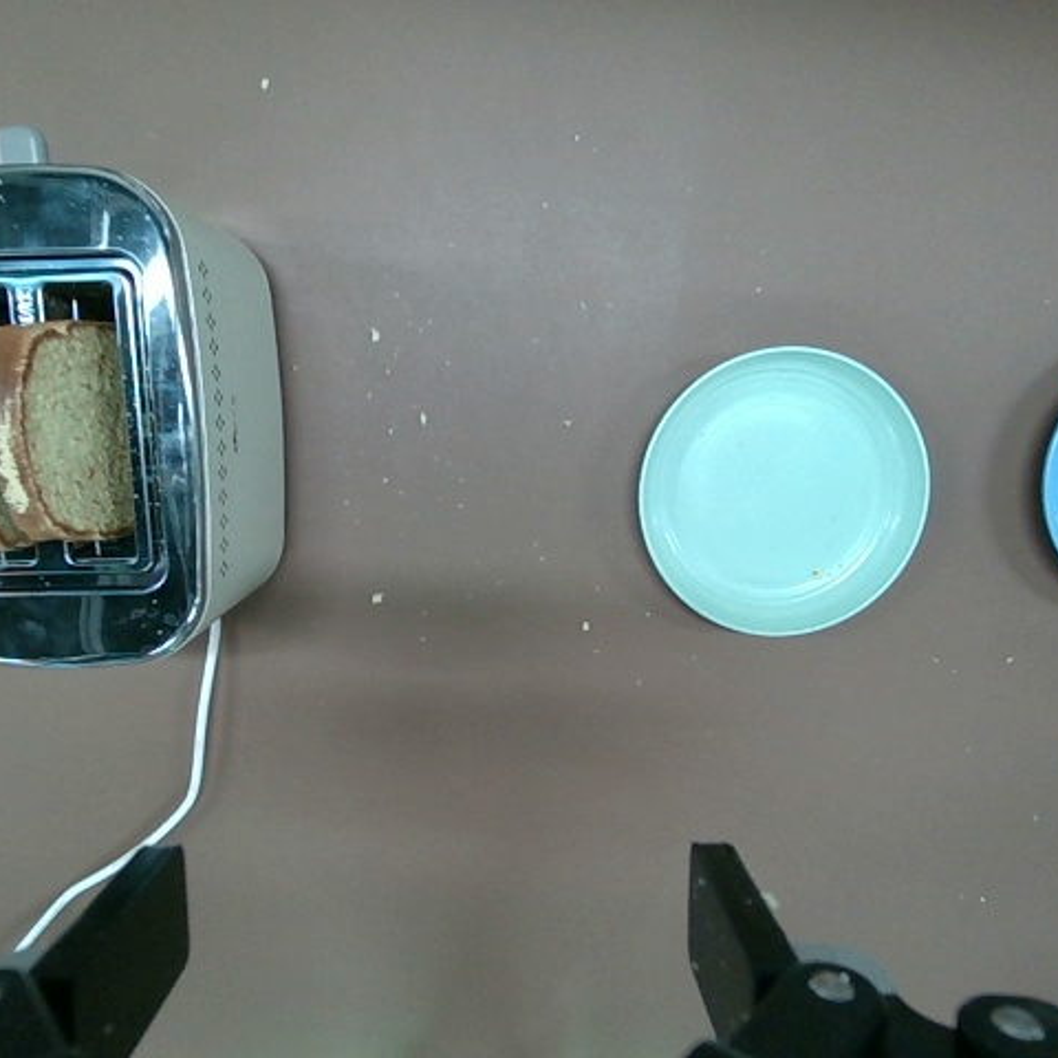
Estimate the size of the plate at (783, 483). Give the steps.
True span ≈ 20.1 cm
Edges: (679, 596), (890, 385)
Span in pixels = √((890 − 679)² + (596 − 385)²) = 298 px
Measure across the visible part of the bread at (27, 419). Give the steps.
True span ≈ 9.7 cm
Edges: (20, 327), (38, 540)
Span in pixels = √((38 − 20)² + (540 − 327)²) = 214 px
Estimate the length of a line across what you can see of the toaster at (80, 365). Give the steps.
True span ≈ 24.4 cm
Edges: (60, 166), (110, 662)
Span in pixels = √((110 − 60)² + (662 − 166)²) = 499 px
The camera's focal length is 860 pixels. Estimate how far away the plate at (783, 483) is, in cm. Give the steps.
Depth = focal length × true span / span in pixels = 860 × 20.1 / 298 = 58.0 cm
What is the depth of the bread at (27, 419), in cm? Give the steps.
Depth = focal length × true span / span in pixels = 860 × 9.7 / 214 = 39.0 cm
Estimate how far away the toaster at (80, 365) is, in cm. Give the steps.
Depth = focal length × true span / span in pixels = 860 × 24.4 / 499 = 42.1 cm
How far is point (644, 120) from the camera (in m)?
0.565
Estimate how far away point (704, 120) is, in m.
0.565
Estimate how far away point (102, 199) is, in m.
0.402
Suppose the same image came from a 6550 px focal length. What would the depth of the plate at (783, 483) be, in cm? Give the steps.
Depth = focal length × true span / span in pixels = 6550 × 20.1 / 298 = 441.8 cm
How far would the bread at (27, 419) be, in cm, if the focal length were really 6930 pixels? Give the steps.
Depth = focal length × true span / span in pixels = 6930 × 9.7 / 214 = 314.1 cm
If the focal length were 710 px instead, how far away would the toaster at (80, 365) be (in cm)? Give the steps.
Depth = focal length × true span / span in pixels = 710 × 24.4 / 499 = 34.7 cm
